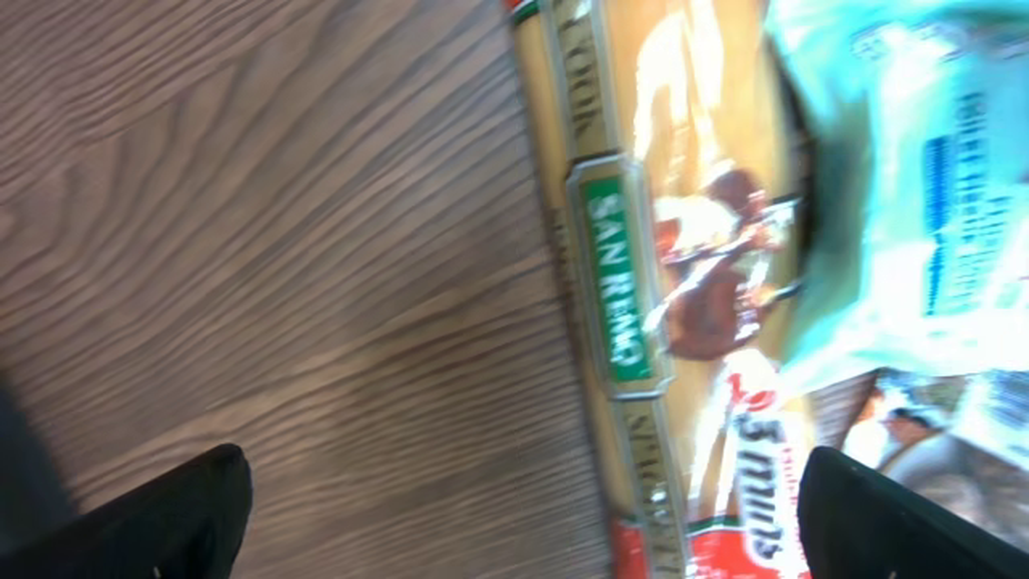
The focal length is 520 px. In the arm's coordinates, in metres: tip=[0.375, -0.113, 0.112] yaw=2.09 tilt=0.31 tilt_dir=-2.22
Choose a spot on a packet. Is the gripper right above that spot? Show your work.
Packet: pixel (666, 139)
Spot straight below the gripper: (550, 324)
Gap right in the image ≈ 0.036 m
Gap up in the image ≈ 0.068 m
Image right, in the arm's axes = (cos(yaw), sin(yaw)) = (cos(2.09), sin(2.09)) = (-0.496, 0.868)
Image up, in the arm's axes = (-sin(yaw), cos(yaw)) = (-0.868, -0.496)
Move = gap right × image right + gap up × image up = 0.036 × (-0.496, 0.868) + 0.068 × (-0.868, -0.496) = (-0.077, -0.002) m
New position = tip + move = (0.375, -0.113) + (-0.077, -0.002) = (0.298, -0.115) m
Length of the move = √((-0.077)² + (-0.002)²) = 0.077 m
Lined up (within 0.02 m)? 0.077 ≥ 0.02, so no
